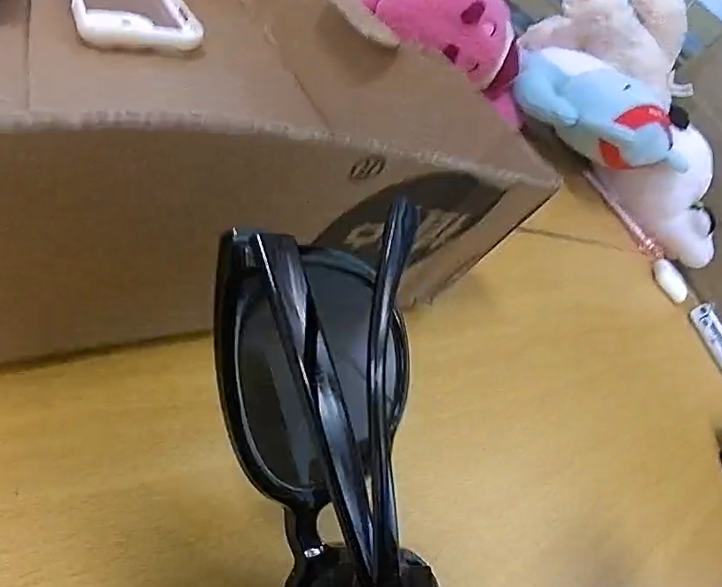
[INFO] the cardboard box at pixel (43, 236) range from camera (mm): 107
[INFO] the spot at pixel (685, 244) range from camera (mm): 554
[INFO] the spot at pixel (357, 241) range from camera (mm): 173
[INFO] the spot at pixel (190, 429) range from camera (mm): 156
[INFO] the spot at pixel (9, 490) range from camera (mm): 115
[INFO] the spot at pixel (58, 509) range from camera (mm): 120
[INFO] sensor-to-spot at pixel (708, 511) distance (mm): 303
